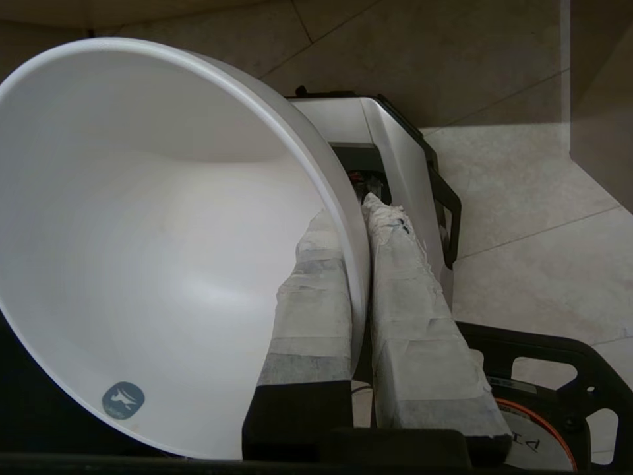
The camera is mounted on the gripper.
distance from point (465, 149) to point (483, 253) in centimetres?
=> Roughly 27.1 centimetres in a straight line.
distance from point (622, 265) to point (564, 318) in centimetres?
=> Roughly 18.8 centimetres in a straight line.
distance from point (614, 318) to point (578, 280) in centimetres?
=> Roughly 13.5 centimetres in a straight line.
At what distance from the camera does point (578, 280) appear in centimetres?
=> It's about 102.7 centimetres away.
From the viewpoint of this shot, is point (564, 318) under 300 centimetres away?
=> Yes
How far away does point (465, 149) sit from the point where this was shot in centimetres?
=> Approximately 101.1 centimetres.
